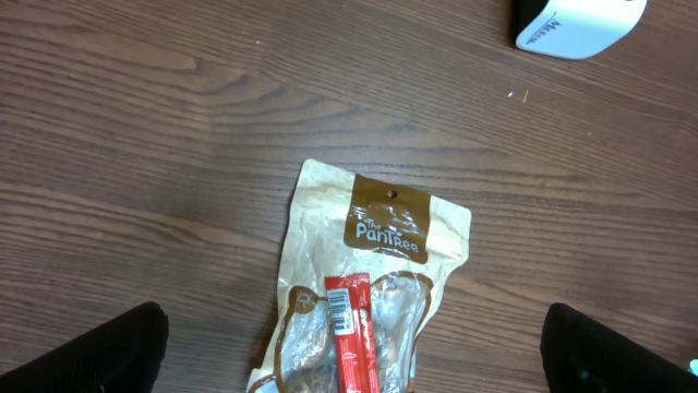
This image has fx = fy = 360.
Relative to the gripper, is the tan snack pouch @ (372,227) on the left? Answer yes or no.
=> No
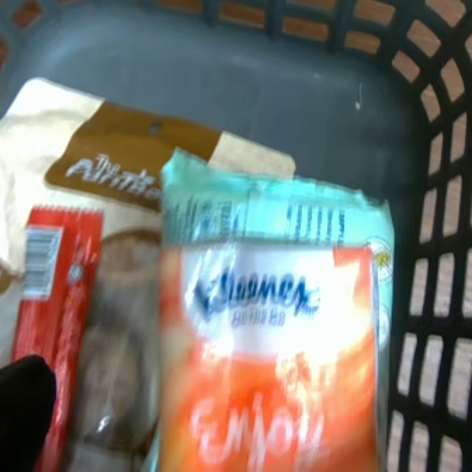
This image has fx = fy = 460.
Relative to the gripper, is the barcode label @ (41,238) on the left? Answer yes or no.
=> Yes
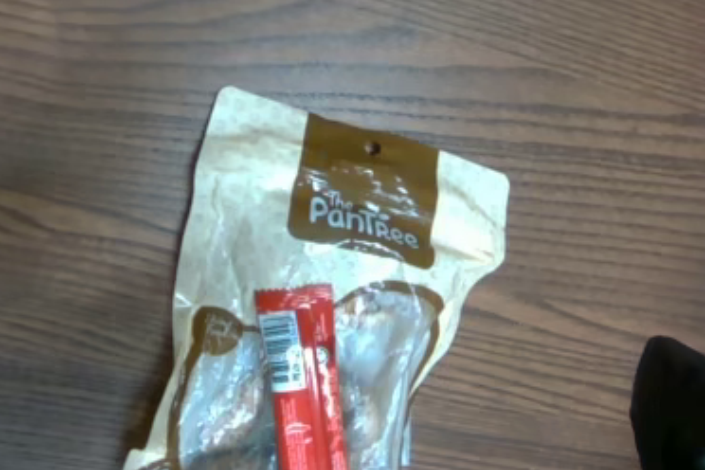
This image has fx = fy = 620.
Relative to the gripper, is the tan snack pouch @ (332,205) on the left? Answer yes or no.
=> No
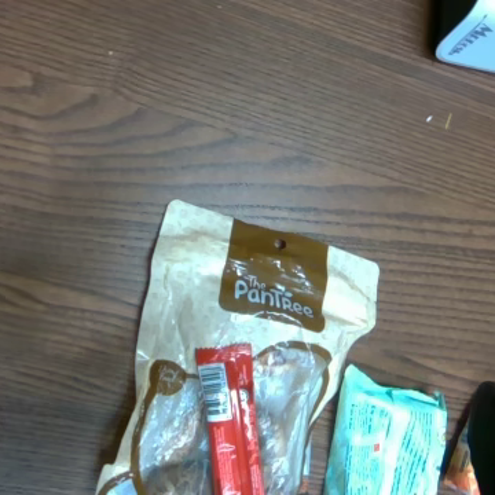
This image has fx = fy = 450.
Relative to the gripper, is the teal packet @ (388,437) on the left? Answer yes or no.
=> No
